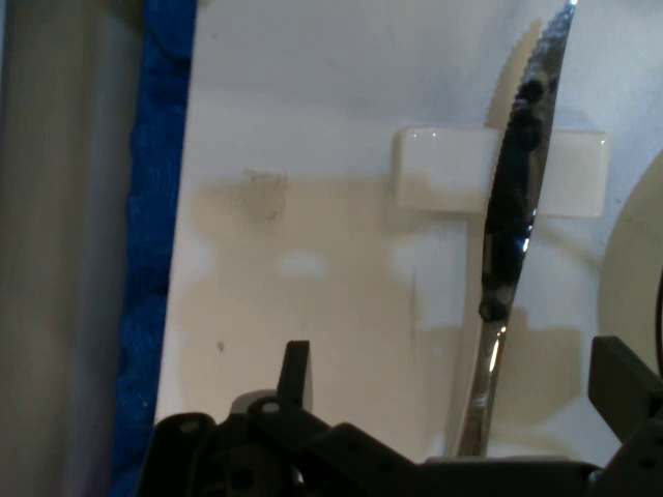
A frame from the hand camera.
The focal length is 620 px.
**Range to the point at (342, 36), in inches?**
9.7 in

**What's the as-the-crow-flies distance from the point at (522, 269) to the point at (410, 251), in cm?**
4.4 cm

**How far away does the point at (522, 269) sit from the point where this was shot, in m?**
0.247 m

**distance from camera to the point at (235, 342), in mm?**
271 mm

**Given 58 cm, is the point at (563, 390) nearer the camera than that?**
yes

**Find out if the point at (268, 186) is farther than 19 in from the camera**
no

